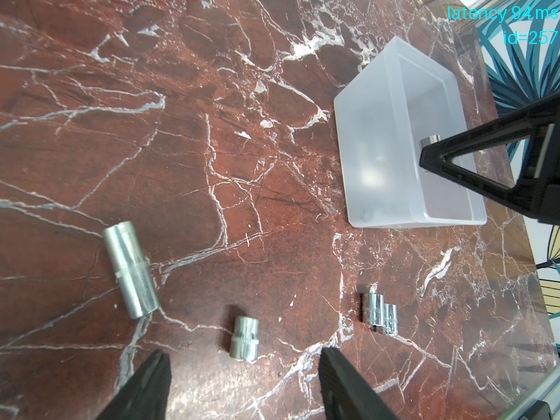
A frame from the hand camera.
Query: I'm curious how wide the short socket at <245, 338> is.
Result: About 2 centimetres across.
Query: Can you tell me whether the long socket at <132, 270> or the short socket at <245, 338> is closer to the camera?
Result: The long socket is in front.
